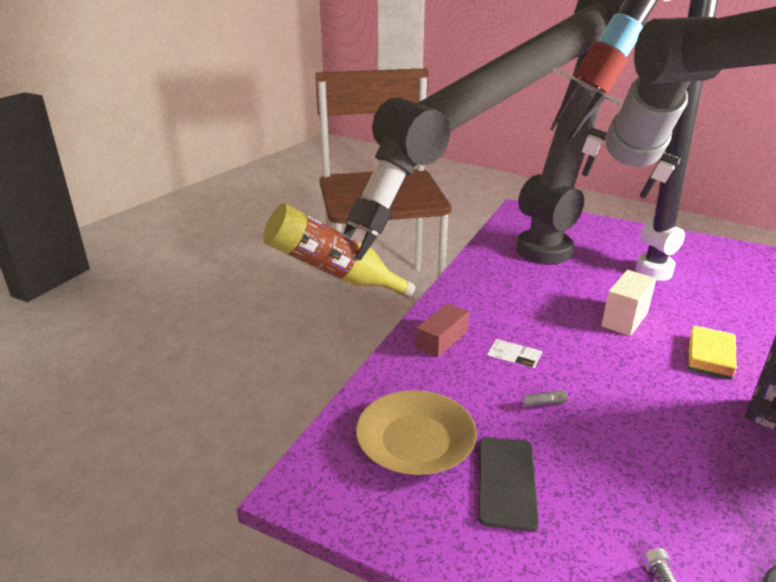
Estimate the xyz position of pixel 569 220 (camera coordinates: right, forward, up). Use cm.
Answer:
(40.0, 139.1, 15.5)

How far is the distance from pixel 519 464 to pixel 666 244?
0.66 meters

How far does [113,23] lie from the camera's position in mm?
2996

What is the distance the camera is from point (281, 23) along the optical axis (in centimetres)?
386.9

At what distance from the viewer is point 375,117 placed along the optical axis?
1.14 meters

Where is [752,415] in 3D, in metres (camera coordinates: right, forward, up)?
(0.564, 0.980, -0.193)

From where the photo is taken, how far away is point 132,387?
2090 millimetres

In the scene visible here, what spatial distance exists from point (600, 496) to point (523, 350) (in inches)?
13.16

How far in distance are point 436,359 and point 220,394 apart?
3.784 ft

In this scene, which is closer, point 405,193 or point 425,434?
point 425,434

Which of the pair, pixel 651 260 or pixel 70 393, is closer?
pixel 651 260

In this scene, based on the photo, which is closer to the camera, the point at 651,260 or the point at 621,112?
the point at 621,112

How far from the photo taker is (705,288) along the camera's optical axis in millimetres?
1333

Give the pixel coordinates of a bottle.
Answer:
(329,250)

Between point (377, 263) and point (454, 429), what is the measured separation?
1.115 ft

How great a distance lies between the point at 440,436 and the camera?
0.95m

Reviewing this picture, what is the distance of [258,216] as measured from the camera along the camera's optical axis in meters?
3.27

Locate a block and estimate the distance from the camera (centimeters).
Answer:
[441,330], 111.9 centimeters

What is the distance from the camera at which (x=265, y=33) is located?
12.411ft
